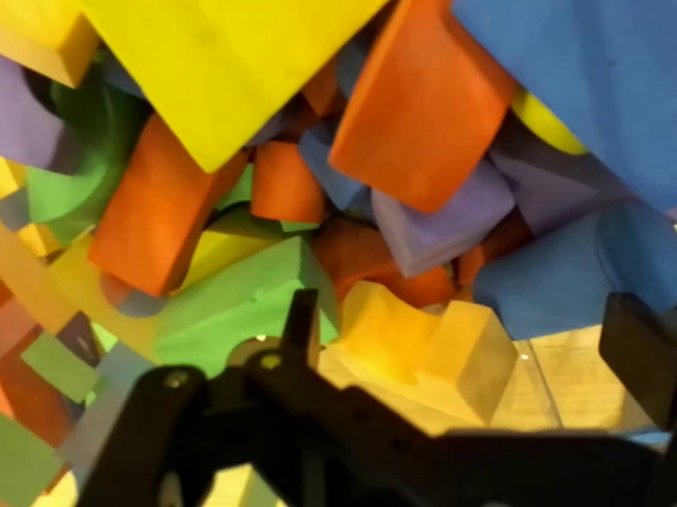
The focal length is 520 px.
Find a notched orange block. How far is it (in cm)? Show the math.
Location: (434, 90)
Edge pixels: (383, 191), (464, 30)
Apparent size = √((464 - 383)² + (191 - 30)²) = 180 px
Physical size ≈ 4.8 cm
Distance from the camera = focal length · physical size / apparent size = 520 · 4.8 / 180 = 13.9 cm
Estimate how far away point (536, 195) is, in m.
0.182
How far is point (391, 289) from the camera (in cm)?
25.2
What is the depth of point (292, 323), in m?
0.133
